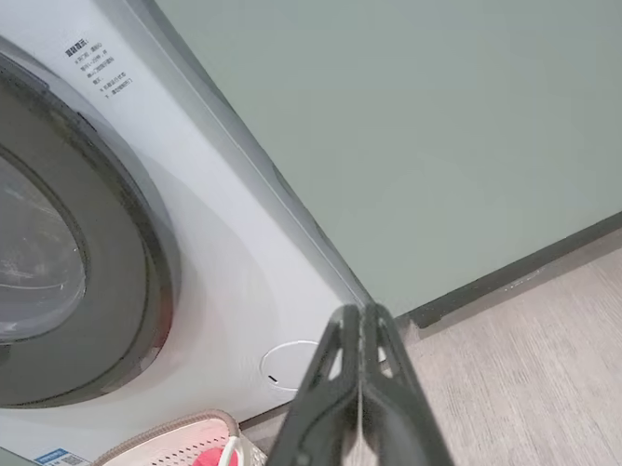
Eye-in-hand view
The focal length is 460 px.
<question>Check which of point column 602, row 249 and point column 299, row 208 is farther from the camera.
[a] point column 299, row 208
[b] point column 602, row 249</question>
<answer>[b]</answer>
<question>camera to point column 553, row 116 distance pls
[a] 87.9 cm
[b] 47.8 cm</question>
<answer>[b]</answer>
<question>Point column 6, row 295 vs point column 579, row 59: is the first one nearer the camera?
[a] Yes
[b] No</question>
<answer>[b]</answer>
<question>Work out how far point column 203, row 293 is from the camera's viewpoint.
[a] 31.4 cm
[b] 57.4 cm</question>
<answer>[b]</answer>
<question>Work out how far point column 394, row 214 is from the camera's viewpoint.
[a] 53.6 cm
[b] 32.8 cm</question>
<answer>[a]</answer>
